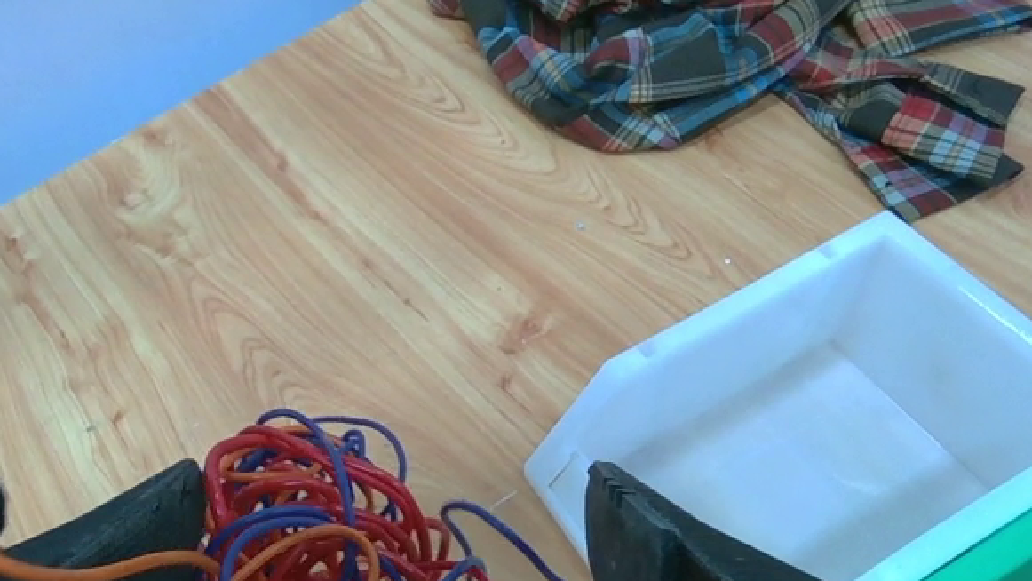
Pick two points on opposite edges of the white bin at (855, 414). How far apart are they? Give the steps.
Real size ≈ 12.1 cm
Edges: (741, 290), (924, 574)
Size in the image = √((924 − 741)² + (574 − 290)²) = 338 px
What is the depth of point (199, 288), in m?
0.45
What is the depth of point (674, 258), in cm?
41.6
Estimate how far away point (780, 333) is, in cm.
33.3
